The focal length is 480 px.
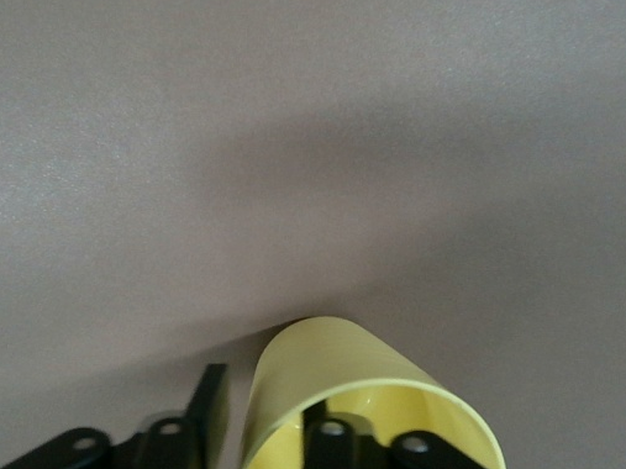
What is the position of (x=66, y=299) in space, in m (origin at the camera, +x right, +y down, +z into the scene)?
(-0.099, 0.026, 0.186)

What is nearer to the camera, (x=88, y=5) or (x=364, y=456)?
(x=364, y=456)

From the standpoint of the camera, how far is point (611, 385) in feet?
0.75

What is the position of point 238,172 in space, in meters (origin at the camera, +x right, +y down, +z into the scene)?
(-0.030, -0.025, 0.189)

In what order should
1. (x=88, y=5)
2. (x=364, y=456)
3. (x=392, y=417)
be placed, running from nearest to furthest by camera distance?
(x=364, y=456)
(x=88, y=5)
(x=392, y=417)

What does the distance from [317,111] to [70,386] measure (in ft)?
0.49

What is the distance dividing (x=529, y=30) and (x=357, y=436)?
17.2 cm

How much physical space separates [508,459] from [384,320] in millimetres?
94

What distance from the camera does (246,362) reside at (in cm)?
20.2

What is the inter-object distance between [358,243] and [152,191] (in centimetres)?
8.6

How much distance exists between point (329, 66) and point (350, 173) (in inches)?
1.69

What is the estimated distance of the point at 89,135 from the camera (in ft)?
0.58

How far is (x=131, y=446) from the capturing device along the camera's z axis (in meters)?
0.12

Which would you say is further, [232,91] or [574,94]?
[574,94]

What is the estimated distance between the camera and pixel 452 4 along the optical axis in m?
0.19

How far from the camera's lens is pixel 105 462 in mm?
109

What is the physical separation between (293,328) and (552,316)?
119 mm

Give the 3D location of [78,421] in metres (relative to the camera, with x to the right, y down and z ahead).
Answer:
(-0.098, 0.078, 0.195)

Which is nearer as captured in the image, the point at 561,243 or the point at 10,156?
the point at 10,156

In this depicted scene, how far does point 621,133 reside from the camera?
21.0 centimetres

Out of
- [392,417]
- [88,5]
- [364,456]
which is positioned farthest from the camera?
[392,417]

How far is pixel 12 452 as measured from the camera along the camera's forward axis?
0.19 metres

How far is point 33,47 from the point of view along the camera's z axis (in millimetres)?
171
